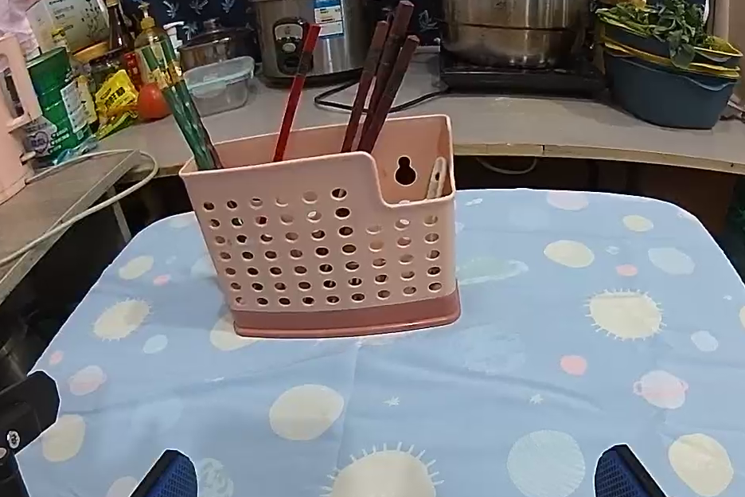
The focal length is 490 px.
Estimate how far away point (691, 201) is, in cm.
70.4
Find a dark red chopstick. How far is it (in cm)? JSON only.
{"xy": [311, 32], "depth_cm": 29.7}
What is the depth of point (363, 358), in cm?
35.8
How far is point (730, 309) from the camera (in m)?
0.361
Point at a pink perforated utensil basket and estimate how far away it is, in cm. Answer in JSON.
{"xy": [324, 240], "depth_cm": 33.0}
